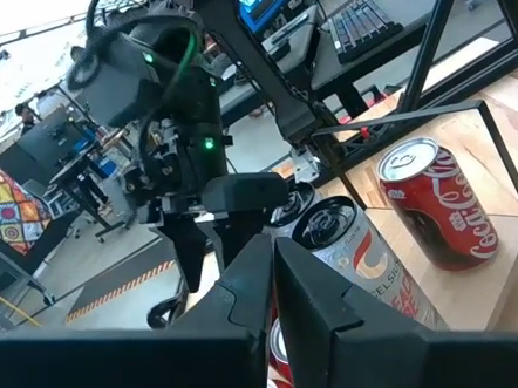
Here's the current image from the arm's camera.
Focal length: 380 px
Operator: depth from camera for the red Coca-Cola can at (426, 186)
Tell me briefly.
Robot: Measured from the camera, the red Coca-Cola can at (426, 186) is 308 mm away.
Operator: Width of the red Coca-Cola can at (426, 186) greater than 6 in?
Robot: No.
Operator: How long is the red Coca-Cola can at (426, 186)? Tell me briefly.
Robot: Measured end to end, the red Coca-Cola can at (426, 186) is approximately 130 mm.
